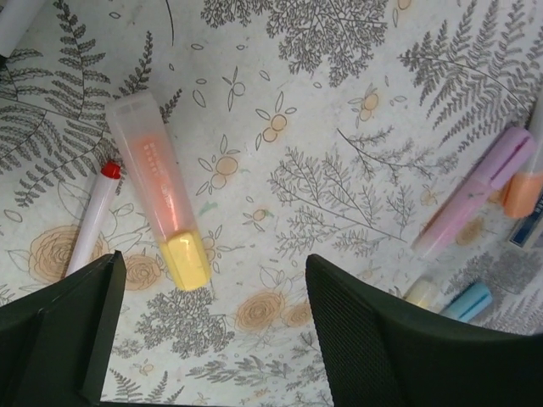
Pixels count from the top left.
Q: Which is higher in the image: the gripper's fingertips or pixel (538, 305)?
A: the gripper's fingertips
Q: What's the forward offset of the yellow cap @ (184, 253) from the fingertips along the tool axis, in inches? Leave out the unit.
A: 1.1
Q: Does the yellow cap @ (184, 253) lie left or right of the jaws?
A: left
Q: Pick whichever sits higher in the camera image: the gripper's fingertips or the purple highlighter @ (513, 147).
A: the purple highlighter @ (513, 147)
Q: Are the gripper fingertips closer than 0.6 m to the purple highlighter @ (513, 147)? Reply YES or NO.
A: YES
